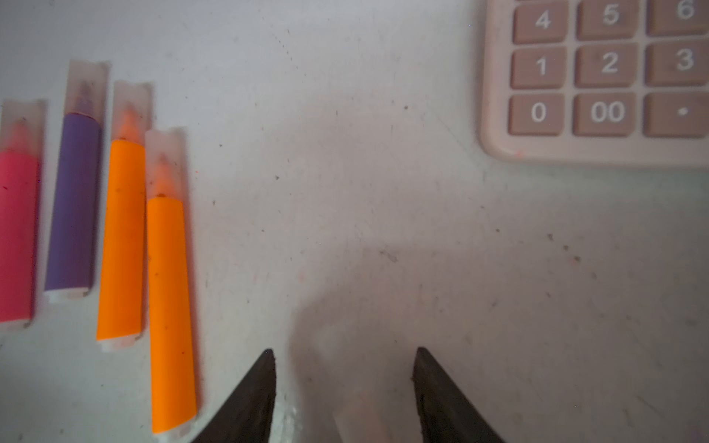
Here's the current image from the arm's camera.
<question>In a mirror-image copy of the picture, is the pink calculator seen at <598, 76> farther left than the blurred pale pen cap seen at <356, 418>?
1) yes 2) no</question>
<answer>1</answer>
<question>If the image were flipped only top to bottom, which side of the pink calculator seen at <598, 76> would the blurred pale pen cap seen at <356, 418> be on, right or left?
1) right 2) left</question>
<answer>2</answer>
